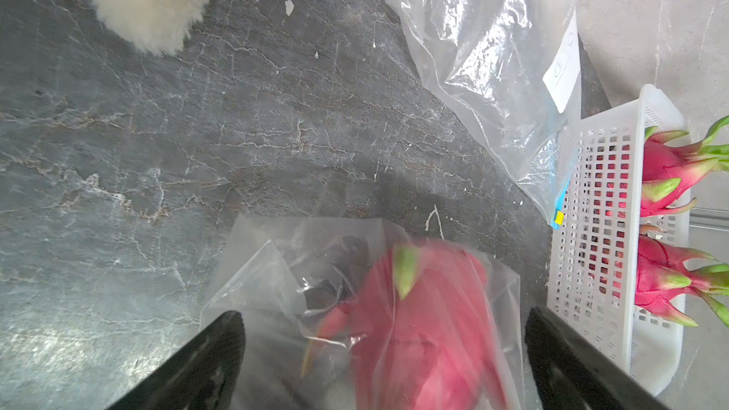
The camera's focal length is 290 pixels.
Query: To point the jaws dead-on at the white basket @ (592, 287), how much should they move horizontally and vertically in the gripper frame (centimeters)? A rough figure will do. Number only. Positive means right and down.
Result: (25, 20)
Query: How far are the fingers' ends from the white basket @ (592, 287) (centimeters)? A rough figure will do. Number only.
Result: 37
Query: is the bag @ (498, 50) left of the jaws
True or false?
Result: false
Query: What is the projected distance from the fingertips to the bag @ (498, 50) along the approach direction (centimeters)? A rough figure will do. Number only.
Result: 18
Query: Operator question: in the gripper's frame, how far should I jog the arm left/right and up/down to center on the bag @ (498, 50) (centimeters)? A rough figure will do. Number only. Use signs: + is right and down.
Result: (9, -6)
